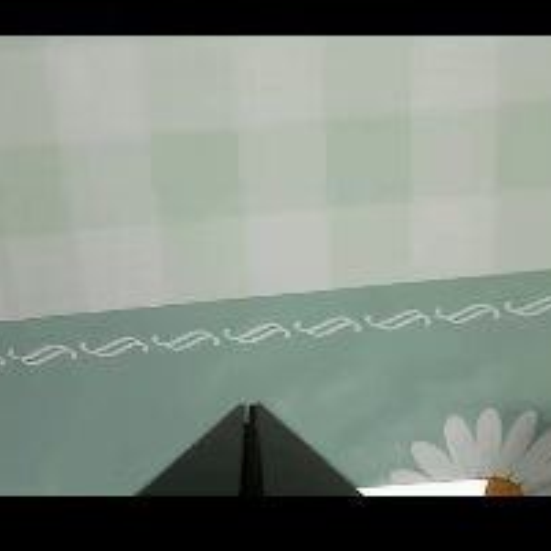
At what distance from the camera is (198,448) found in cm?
15.5

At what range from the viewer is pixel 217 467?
143 mm

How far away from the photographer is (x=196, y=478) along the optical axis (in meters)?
0.136

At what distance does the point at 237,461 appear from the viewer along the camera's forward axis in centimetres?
15.6

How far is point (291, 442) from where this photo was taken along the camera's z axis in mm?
160

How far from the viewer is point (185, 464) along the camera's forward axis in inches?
5.71

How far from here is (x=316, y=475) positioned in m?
0.140

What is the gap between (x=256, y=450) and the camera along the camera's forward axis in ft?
0.549
